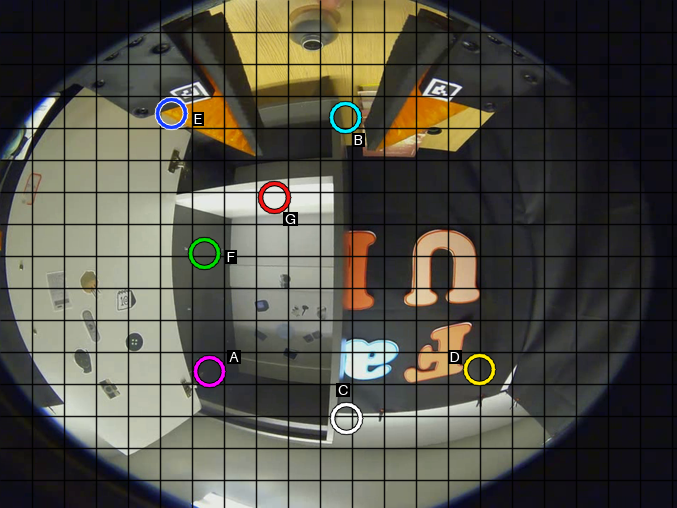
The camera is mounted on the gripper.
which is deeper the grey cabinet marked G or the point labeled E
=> The grey cabinet marked G.
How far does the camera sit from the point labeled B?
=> 57.3 centimeters.
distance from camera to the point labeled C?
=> 83.4 centimeters.
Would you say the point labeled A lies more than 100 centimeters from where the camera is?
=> Nope.
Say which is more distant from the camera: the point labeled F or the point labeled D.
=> The point labeled D.
